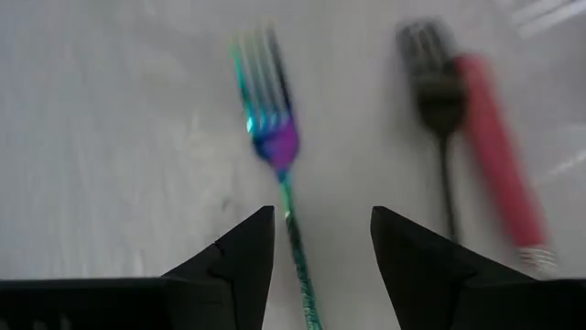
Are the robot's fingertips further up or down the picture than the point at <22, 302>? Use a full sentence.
In the picture, the robot's fingertips appear further up.
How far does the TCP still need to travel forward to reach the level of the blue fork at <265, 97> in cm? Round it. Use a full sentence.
Along the gripper's pointing direction, the blue fork at <265, 97> lies ahead of the fingertips by 6 cm.
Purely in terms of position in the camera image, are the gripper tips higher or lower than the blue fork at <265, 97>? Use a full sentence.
In the camera image, the gripper tips appear lower than the blue fork at <265, 97>.
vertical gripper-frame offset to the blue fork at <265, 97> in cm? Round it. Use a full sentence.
Seen from the wrist camera, the blue fork at <265, 97> sits off the gripper axis vertically, at 4 cm up.
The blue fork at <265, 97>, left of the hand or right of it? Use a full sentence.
The blue fork at <265, 97> is positioned to the gripper's left.
